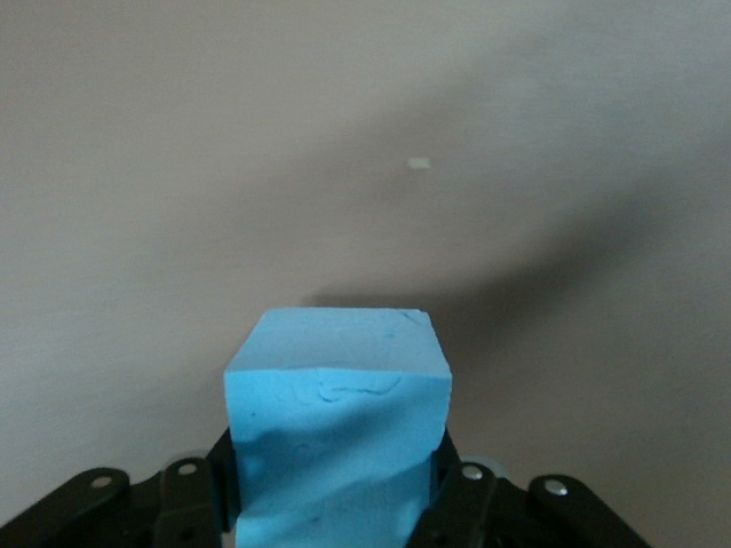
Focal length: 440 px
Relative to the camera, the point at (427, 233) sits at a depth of 20 cm.
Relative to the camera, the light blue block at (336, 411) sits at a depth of 12 cm.
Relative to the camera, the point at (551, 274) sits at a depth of 21 cm.
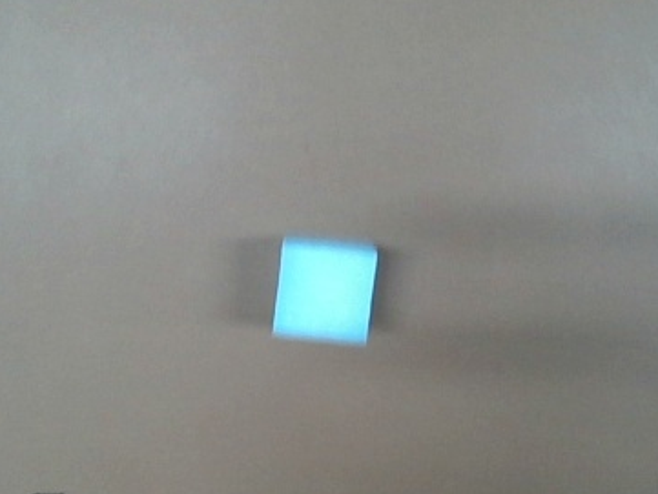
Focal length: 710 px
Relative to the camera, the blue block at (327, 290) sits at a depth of 45 cm.
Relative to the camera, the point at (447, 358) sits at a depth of 52 cm.
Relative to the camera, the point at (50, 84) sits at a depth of 49 cm.
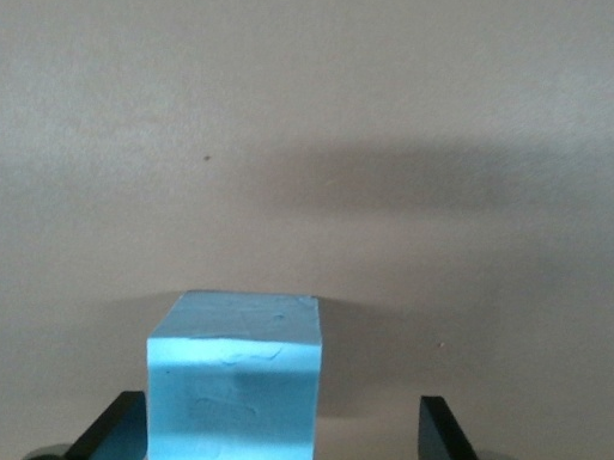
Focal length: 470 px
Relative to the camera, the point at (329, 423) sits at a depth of 23 cm.
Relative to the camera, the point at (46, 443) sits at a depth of 23 cm.
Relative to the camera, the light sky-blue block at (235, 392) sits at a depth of 16 cm.
